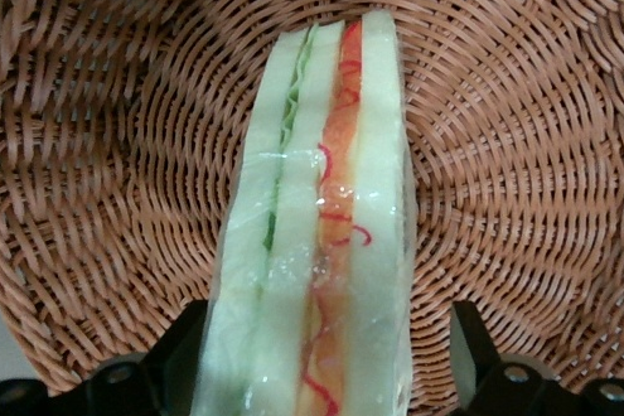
Give the end-effector-frame move to the sandwich at (313, 266), all three parts. [centimetres] Number only. Positive means right and up and forward.
[-0.3, +3.1, -3.3]
